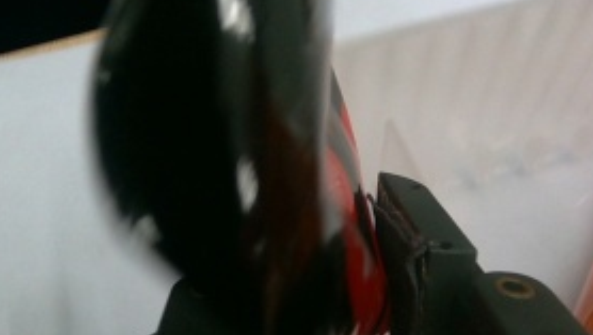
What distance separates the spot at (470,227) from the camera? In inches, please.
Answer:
8.1
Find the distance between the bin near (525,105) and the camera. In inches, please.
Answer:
7.6
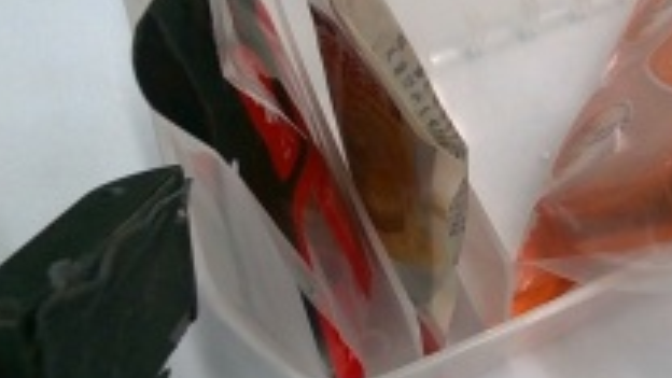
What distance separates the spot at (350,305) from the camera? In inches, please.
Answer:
7.4
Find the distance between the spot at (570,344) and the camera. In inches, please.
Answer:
8.7
